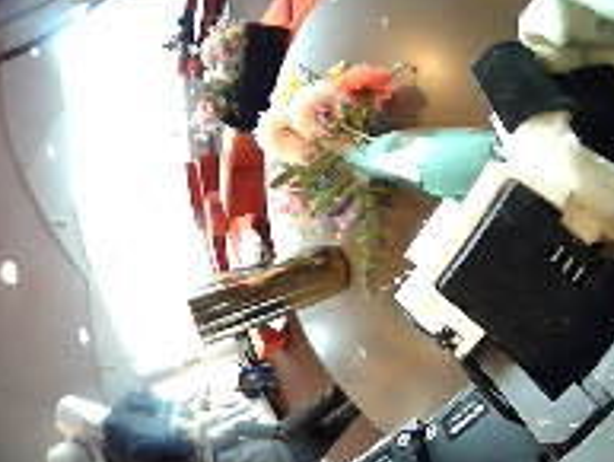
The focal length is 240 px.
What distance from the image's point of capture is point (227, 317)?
335 millimetres

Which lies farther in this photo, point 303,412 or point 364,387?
point 303,412

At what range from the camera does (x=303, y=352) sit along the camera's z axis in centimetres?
255.5

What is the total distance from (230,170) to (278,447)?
5.543 ft

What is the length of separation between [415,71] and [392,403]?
54.2cm

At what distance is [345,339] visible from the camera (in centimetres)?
48.3

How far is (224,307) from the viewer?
1.099 feet

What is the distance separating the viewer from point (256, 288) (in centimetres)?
36.2

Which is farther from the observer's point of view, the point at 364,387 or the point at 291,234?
the point at 291,234

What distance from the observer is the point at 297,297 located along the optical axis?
388 mm

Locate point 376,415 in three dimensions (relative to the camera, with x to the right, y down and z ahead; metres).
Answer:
(0.154, 0.411, 0.421)

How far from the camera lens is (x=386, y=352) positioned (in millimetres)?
373

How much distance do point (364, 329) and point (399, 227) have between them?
21.8 cm

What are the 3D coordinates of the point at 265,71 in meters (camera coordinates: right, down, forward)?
(-0.140, -0.520, 0.724)

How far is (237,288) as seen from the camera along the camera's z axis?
35.3cm

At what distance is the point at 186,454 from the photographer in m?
0.22

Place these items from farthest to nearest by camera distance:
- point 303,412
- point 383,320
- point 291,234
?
point 303,412
point 291,234
point 383,320

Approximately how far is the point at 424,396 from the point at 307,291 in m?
0.27

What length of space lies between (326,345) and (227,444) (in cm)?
106.6

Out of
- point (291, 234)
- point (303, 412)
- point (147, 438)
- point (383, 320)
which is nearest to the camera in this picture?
point (147, 438)

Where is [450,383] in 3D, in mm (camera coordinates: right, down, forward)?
(204, 211, 258)

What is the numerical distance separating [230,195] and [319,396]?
4.942 ft
